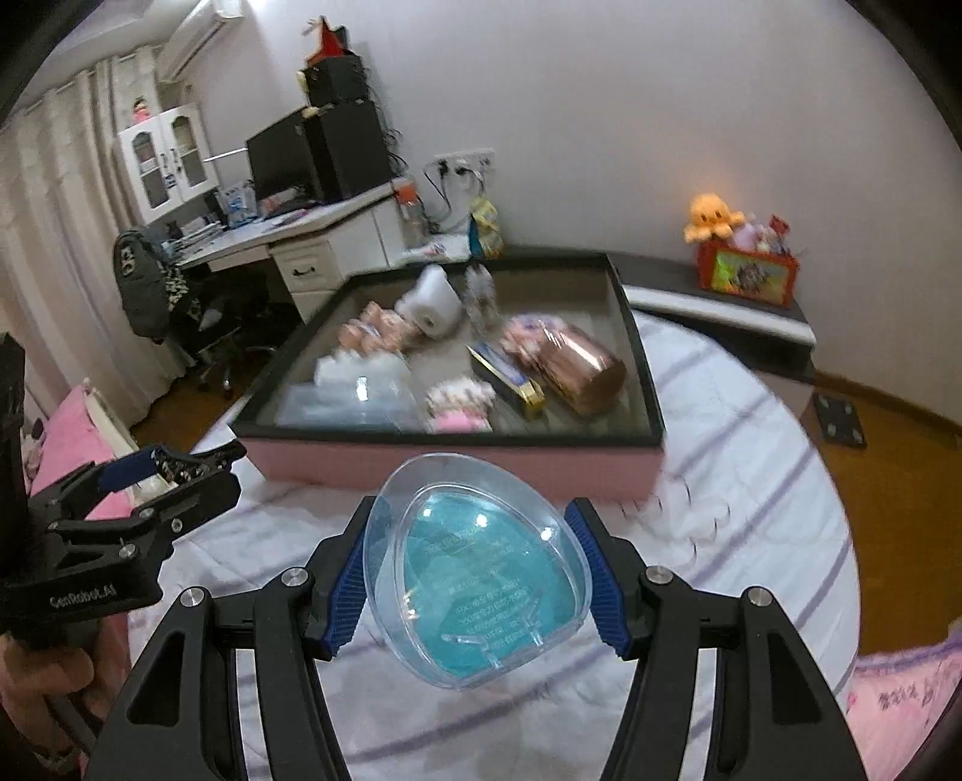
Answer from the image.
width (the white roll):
52 mm.
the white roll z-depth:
321 mm.
